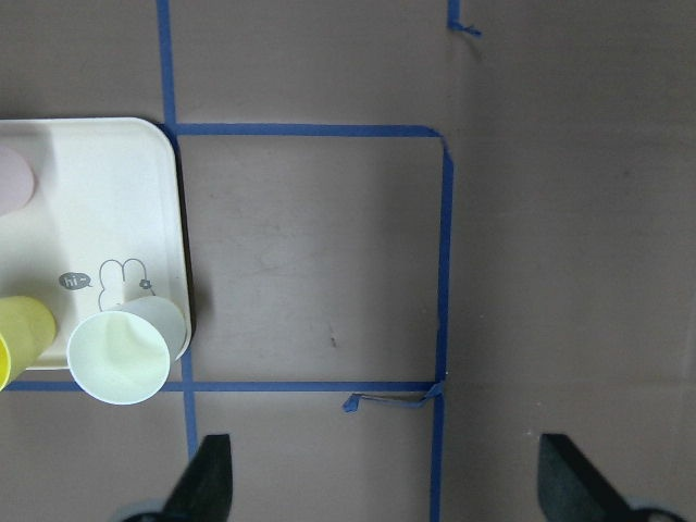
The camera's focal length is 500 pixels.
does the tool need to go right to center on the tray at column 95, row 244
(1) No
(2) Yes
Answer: (1) No
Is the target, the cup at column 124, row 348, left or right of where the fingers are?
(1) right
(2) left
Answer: (2) left
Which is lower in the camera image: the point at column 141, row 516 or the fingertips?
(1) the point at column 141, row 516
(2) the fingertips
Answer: (1) the point at column 141, row 516
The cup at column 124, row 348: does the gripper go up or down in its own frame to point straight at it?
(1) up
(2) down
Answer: (2) down
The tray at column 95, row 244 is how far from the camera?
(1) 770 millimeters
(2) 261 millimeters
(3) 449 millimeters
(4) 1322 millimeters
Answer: (3) 449 millimeters
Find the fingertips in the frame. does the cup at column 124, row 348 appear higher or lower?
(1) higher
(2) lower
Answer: (1) higher
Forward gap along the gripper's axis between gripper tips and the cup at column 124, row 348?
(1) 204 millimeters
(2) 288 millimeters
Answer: (2) 288 millimeters
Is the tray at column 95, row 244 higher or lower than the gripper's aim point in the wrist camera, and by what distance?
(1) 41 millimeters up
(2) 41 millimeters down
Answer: (1) 41 millimeters up
